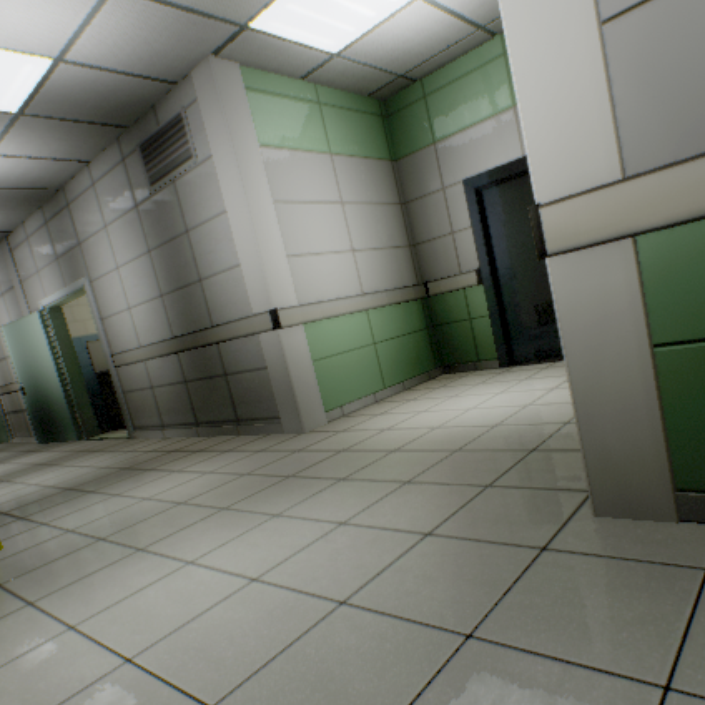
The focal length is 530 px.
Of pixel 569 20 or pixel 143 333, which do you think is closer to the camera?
pixel 569 20

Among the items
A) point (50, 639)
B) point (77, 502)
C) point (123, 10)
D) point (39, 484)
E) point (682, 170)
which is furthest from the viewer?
point (39, 484)

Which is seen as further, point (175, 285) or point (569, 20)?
point (175, 285)

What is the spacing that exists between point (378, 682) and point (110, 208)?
6.35 meters

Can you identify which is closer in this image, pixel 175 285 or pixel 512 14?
pixel 512 14

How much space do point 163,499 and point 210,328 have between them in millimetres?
2185

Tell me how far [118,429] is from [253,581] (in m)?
7.73

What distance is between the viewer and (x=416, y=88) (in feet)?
19.8

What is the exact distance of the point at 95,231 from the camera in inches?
269

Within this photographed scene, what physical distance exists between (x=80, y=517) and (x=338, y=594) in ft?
8.83

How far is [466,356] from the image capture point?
20.5 ft

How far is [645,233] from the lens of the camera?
158 cm

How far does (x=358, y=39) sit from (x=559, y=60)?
3753 mm

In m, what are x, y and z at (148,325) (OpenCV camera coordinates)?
(-2.33, -0.30, 6.45)

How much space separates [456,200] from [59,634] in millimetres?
5283

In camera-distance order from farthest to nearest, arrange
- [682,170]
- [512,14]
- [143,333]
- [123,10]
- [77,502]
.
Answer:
[143,333] → [77,502] → [123,10] → [512,14] → [682,170]

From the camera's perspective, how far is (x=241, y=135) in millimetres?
4829

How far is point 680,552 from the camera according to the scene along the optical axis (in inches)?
59.4

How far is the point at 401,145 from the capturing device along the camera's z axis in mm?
6316

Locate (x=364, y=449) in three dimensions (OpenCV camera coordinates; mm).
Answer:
(102, 695, 3734)

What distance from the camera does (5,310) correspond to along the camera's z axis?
973cm

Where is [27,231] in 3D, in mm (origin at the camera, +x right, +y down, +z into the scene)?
(-4644, -1711, 8277)

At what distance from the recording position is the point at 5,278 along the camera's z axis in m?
9.37
